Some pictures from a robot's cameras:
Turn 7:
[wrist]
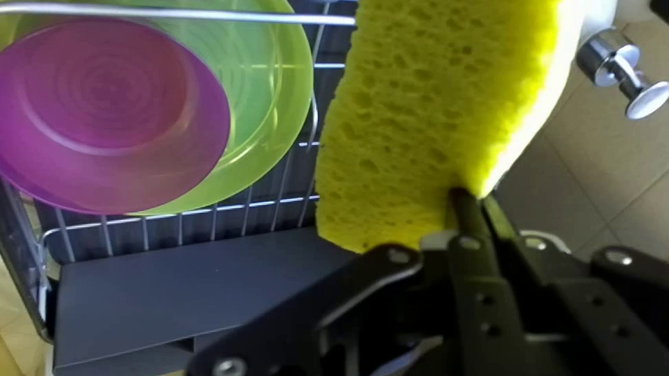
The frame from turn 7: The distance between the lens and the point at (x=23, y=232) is 38cm.
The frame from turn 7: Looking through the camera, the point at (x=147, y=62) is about 31cm away.
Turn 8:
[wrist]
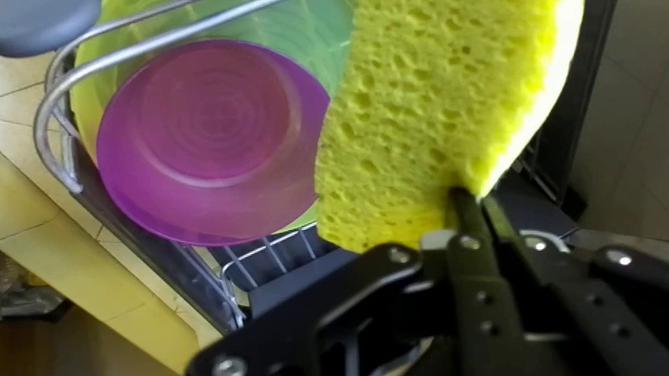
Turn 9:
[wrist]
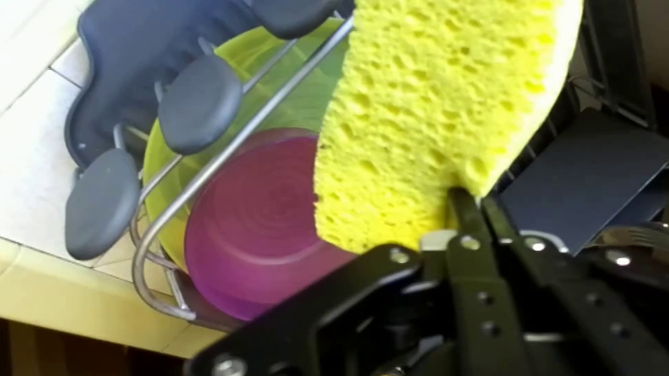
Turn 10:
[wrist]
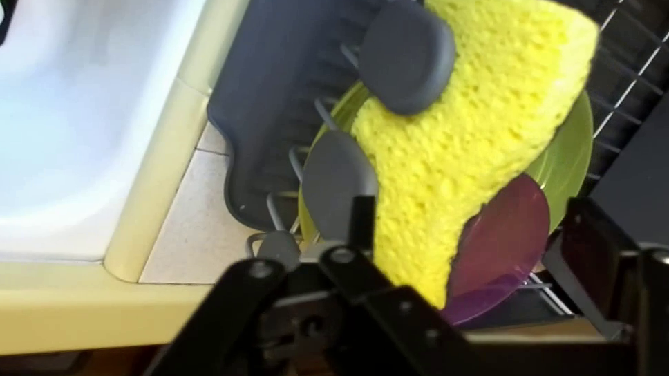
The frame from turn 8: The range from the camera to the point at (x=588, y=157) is 58cm.
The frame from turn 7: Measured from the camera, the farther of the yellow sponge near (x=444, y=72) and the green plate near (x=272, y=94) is the green plate.
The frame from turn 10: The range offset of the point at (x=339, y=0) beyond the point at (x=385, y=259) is 7cm.
